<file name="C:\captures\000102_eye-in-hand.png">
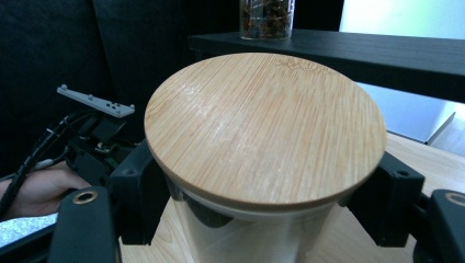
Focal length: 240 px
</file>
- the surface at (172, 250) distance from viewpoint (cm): 28
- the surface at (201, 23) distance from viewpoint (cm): 128
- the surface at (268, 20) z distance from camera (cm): 27
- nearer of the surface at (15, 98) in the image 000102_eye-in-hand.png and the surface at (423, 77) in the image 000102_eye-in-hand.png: surface at (423, 77) in the image 000102_eye-in-hand.png
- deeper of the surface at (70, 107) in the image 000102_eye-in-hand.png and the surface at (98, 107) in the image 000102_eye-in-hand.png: surface at (70, 107) in the image 000102_eye-in-hand.png
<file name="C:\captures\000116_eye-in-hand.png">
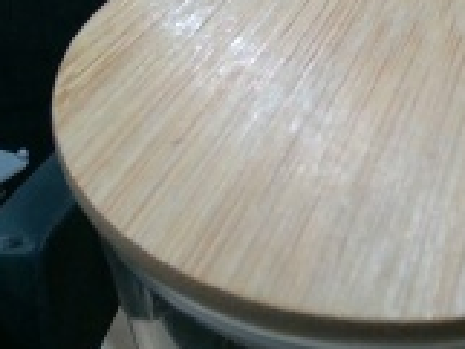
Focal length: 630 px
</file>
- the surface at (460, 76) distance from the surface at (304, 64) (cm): 2
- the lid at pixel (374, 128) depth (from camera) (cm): 6
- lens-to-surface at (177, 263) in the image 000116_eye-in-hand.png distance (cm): 5
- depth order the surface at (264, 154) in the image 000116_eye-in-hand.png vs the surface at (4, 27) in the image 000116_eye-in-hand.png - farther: surface at (4, 27) in the image 000116_eye-in-hand.png
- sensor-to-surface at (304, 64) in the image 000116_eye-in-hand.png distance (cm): 7
